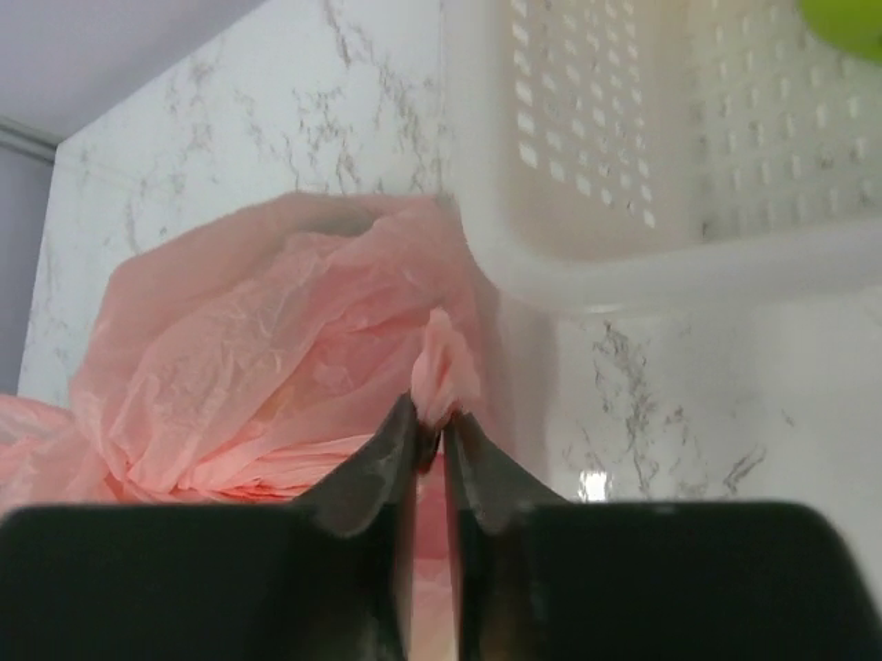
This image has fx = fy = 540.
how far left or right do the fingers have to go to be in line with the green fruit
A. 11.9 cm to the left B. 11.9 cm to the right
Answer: B
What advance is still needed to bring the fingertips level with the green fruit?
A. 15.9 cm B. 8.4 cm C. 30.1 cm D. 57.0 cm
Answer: B
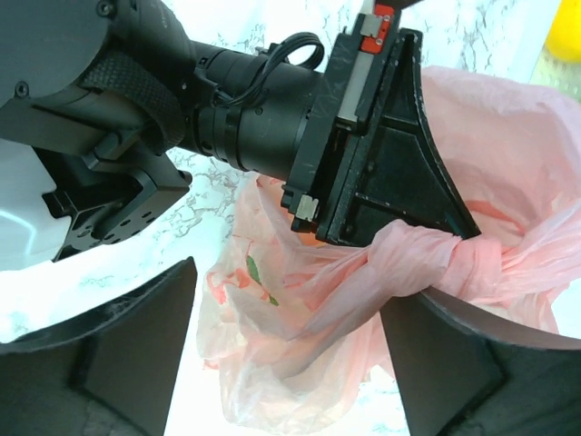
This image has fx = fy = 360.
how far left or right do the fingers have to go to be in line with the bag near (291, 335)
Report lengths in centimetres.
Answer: 0.3 cm to the right
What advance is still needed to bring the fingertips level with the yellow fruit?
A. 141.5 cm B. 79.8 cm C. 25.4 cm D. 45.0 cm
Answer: C
